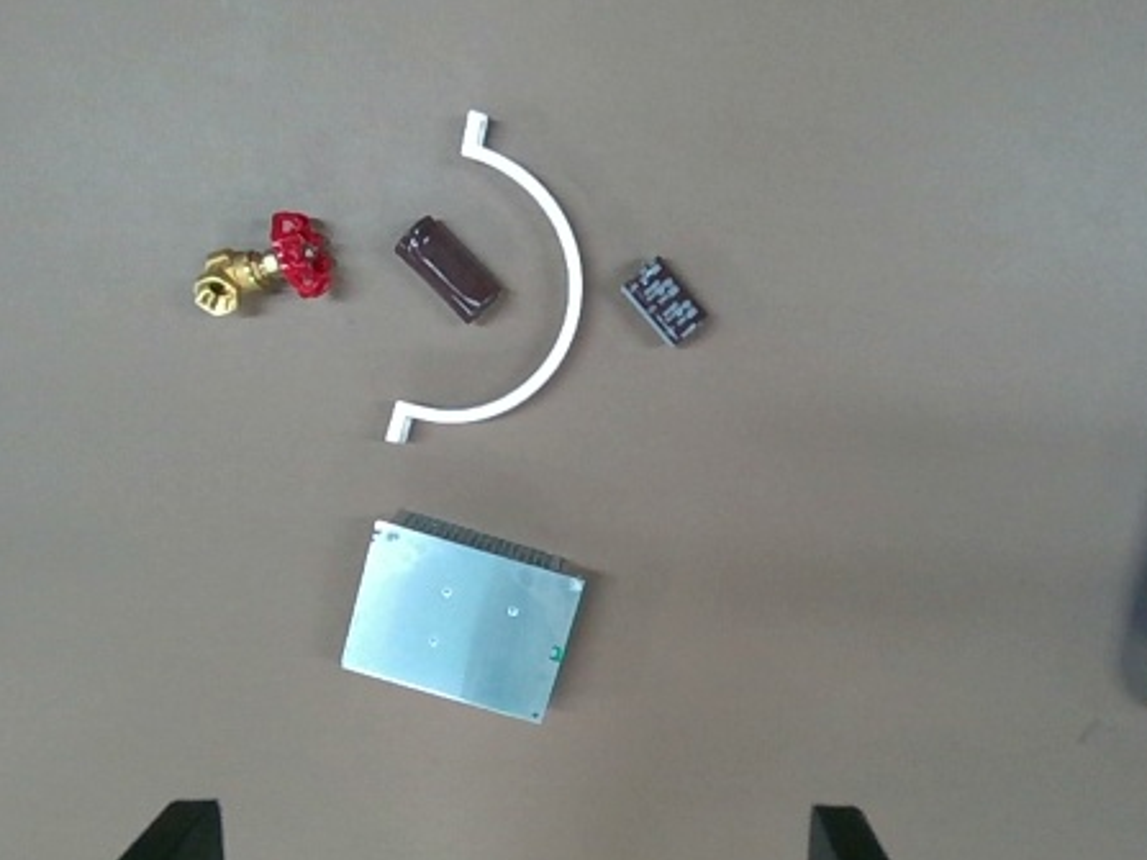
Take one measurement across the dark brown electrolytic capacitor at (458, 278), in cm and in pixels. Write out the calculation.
Real span ≈ 6.4 cm
Edge pixels: (409, 229), (487, 307)
Span in the image = √((487 − 409)² + (307 − 229)²) = 110 px
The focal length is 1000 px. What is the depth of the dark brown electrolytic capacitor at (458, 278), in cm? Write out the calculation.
Depth = focal length × real span ÷ span in the image = 1000 × 6.4 ÷ 110 = 58.2 cm
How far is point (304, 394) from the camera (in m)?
0.618
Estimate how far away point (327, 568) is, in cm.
64.1
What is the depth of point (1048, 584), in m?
0.625
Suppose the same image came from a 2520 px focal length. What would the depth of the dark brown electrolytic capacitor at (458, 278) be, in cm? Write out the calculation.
Depth = focal length × real span ÷ span in the image = 2520 × 6.4 ÷ 110 = 146.6 cm
